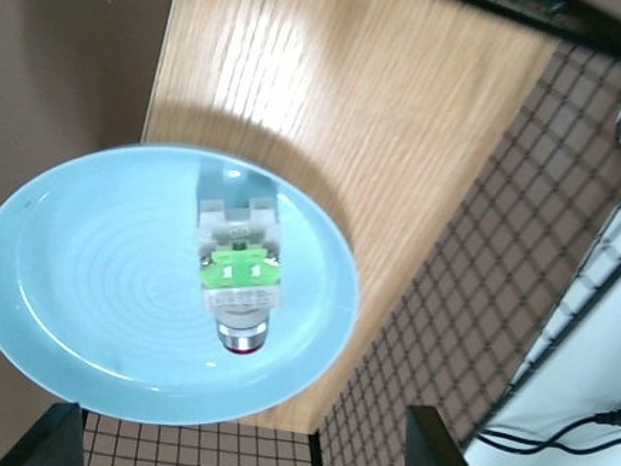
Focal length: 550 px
Does the camera see the spot at x=354, y=85 from a shorter distance than the spot at x=117, y=360? Reply YES or NO. YES
Find the depth of the spot at x=117, y=44. I need it in millimetres. 361 millimeters
What's the z-distance of the spot at x=154, y=398 from the camera, in millimetres? 324 millimeters
From the spot at x=354, y=85, how far is the spot at x=97, y=360, in millimetres? 209 millimeters
what's the real distance the spot at x=409, y=252 to the spot at x=117, y=360
I need it in millimetres. 176 millimeters
What's the difference between how far the spot at x=97, y=360 is and how far the spot at x=500, y=408 is from the camera, in millimetres? 84 millimeters
What's the distance to the spot at x=409, y=252 from the camera position, in millimetres? 288 millimeters
Find the distance between the spot at x=117, y=44 and the spot at x=154, y=398. I need it in millimetres. 231 millimeters
